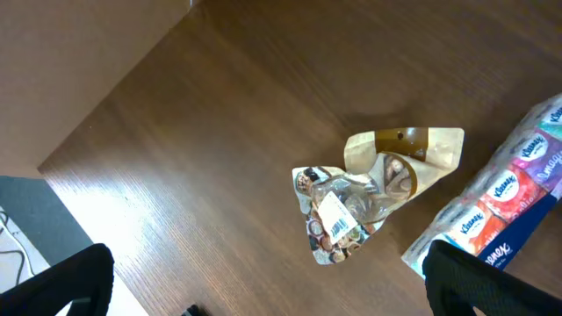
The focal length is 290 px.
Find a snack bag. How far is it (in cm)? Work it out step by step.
Position in the image: (400, 158)
Endpoints: (305, 221), (463, 133)
Size in the image = √((463 - 305)² + (221 - 133)²) = 181 px
Real size ≈ 20.6 cm
Depth = focal length × real size / size in the image = 290 × 20.6 / 181 = 33.0 cm
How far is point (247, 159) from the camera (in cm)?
42.7
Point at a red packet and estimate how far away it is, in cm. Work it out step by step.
Position in the image: (514, 192)
Endpoints: (496, 213), (529, 176)
Size in the image = √((529 - 496)² + (213 - 176)²) = 50 px
Real size ≈ 5.5 cm
Depth = focal length × real size / size in the image = 290 × 5.5 / 50 = 31.9 cm
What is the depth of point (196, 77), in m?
0.467
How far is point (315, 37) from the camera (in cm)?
44.8
